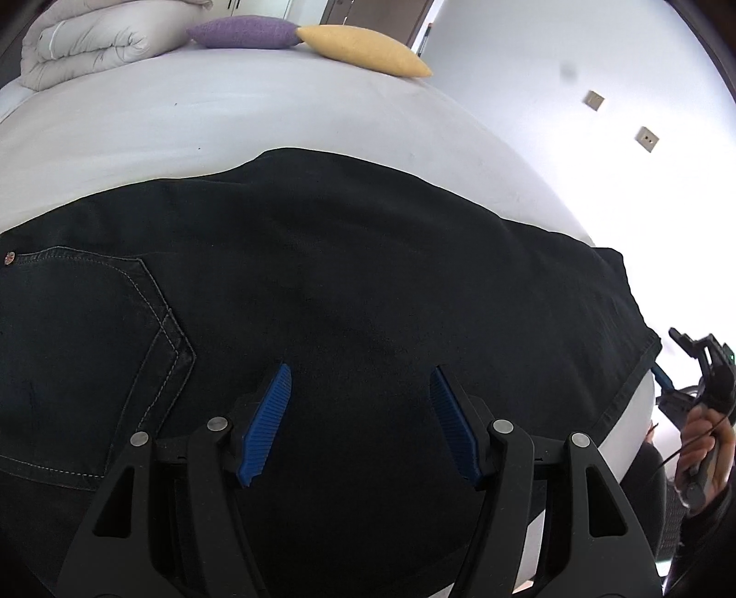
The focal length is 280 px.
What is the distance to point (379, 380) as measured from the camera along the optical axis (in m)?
0.14

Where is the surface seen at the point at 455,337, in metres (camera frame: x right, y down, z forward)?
(0.054, 0.023, 0.162)

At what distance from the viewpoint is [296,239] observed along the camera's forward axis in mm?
166

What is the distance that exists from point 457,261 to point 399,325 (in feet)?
0.25

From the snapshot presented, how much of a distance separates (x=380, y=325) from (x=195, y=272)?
108 millimetres

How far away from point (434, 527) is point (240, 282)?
0.16 meters

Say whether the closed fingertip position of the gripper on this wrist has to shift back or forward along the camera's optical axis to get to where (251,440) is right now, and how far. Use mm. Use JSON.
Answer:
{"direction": "back", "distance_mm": 62}

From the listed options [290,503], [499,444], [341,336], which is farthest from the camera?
[341,336]

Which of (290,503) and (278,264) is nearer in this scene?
(290,503)

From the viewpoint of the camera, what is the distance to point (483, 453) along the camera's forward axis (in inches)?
2.59

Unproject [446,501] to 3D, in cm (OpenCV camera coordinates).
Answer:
(3.9, 9.7, 10.6)

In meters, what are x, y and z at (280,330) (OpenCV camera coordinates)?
(-0.042, 0.016, 0.136)

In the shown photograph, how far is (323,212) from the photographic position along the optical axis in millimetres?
181

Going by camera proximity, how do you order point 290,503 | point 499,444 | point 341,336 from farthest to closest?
point 341,336 → point 290,503 → point 499,444

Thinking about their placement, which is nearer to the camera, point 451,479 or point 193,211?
point 451,479

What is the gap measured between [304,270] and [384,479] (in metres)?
0.12

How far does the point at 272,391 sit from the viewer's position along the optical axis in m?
0.09

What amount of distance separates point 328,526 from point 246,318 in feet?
0.35

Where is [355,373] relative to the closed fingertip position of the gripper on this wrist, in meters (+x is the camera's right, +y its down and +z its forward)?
(-0.004, 0.002, 0.004)

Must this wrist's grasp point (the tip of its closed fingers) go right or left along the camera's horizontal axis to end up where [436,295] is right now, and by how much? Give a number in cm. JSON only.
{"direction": "right", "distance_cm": 4.5}

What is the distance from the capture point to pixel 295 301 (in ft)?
0.48

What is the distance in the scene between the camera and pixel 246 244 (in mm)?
157

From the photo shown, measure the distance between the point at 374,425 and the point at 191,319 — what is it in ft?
0.34

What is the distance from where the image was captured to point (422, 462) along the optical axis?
0.12 metres

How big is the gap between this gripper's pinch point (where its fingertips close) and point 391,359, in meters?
0.02

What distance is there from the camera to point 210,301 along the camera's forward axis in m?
0.13

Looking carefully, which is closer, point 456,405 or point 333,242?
point 456,405
